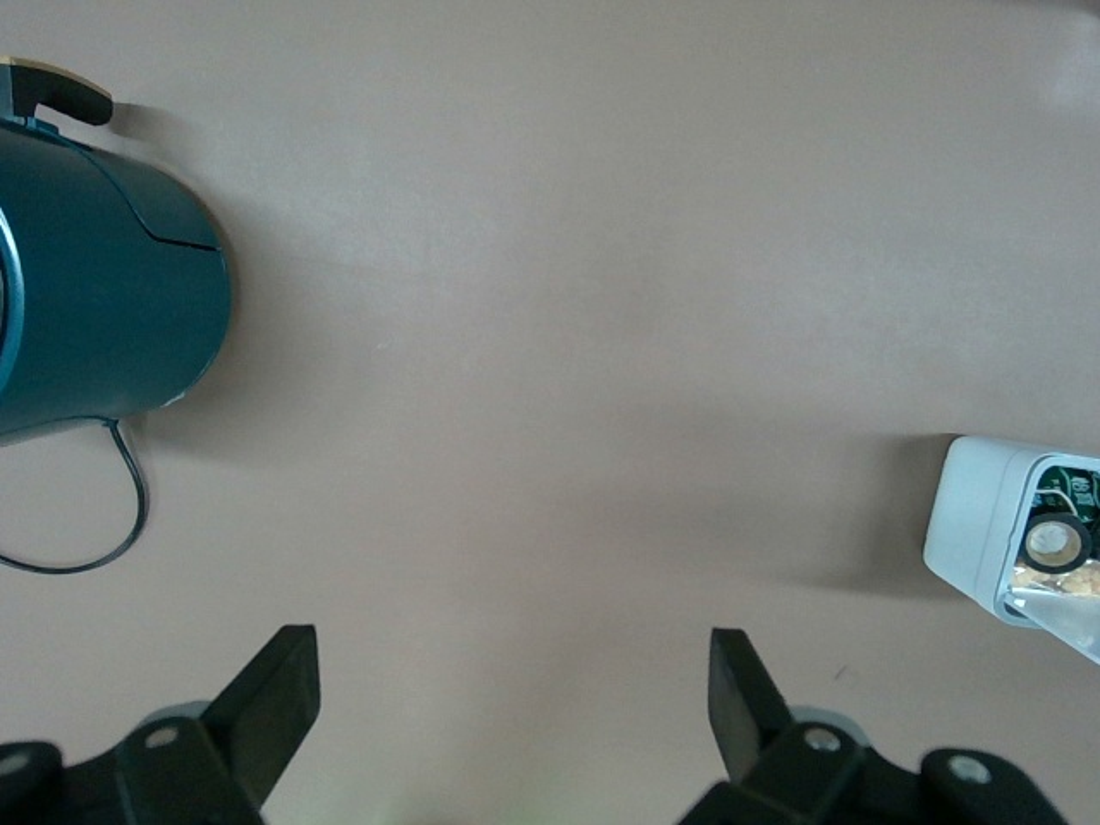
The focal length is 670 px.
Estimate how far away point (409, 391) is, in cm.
63.0
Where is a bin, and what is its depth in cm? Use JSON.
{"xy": [989, 523], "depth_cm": 57.2}
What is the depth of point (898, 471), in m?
0.656
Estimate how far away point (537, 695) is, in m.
0.683
